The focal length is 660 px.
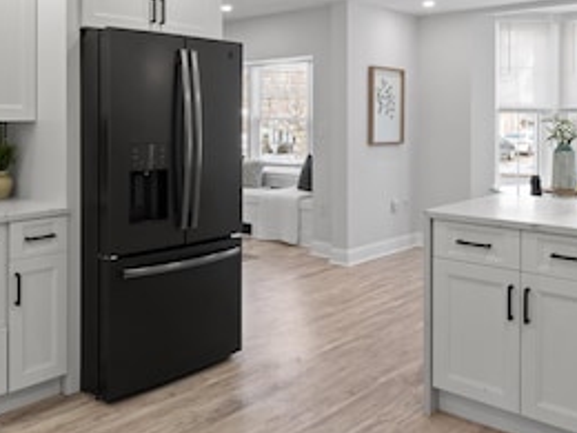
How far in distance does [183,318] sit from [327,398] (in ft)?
2.64

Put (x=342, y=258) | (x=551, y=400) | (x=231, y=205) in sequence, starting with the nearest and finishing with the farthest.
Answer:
(x=551, y=400), (x=231, y=205), (x=342, y=258)

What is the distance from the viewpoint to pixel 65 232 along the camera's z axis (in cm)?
318

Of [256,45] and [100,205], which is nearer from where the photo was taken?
[100,205]

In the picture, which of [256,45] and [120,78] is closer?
[120,78]

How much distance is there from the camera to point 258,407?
3.29 metres

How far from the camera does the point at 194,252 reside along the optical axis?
138 inches

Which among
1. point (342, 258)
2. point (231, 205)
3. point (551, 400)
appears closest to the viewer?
point (551, 400)

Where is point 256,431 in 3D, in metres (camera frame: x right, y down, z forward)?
(-0.16, 0.91, 3.05)

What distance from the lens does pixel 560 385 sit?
9.59ft

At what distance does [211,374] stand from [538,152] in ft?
14.4

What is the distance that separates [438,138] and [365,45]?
135cm

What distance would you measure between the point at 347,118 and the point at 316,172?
649 millimetres

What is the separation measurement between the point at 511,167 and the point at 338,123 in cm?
192

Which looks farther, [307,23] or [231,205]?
[307,23]

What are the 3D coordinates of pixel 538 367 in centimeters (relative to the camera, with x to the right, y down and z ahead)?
(100, 59, 297)

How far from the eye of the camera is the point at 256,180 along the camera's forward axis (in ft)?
24.3

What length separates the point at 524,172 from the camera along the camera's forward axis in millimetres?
6820

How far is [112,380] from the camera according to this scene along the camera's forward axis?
321 centimetres

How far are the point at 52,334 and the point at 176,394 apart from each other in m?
0.67

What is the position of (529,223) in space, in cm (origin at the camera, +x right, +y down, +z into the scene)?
(97, 1, 288)

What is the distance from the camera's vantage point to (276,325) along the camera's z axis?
4.51 m

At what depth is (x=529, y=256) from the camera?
291 centimetres
